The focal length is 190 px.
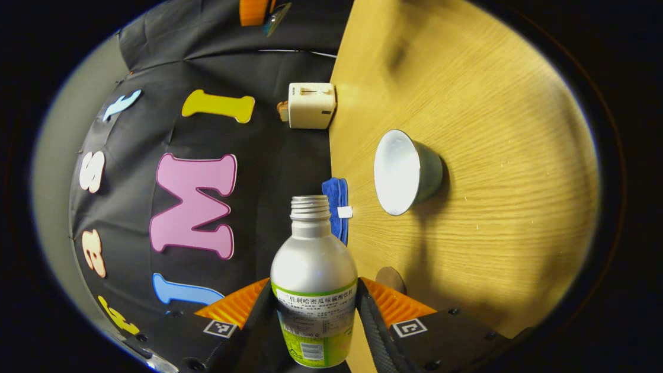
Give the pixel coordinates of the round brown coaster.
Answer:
(390, 279)

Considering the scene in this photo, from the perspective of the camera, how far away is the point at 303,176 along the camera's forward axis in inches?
23.85

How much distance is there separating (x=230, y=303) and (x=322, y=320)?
0.06 meters

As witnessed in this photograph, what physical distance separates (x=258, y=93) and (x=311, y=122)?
26.2 cm

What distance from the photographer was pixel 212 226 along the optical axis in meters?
0.46

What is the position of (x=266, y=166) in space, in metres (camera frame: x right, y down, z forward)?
(-0.203, -0.071, 0.566)

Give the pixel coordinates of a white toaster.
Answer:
[310,104]

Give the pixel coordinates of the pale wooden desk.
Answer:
(499,155)

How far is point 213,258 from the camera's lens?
43.8 cm

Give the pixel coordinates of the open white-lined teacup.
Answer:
[407, 170]

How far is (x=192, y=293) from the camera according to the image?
1.222ft

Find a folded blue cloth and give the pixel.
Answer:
(339, 207)

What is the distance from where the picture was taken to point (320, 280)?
0.10 m

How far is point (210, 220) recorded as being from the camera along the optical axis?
0.46m

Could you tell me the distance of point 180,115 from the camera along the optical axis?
0.49 m

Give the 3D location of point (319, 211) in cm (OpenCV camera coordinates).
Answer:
(-0.8, 1.8, 11.5)

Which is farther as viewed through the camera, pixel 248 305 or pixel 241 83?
pixel 241 83

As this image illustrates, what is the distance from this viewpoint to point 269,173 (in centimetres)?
56.5

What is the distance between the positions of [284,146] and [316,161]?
0.407 ft

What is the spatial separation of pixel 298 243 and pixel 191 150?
598mm

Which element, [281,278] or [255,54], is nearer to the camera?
[281,278]
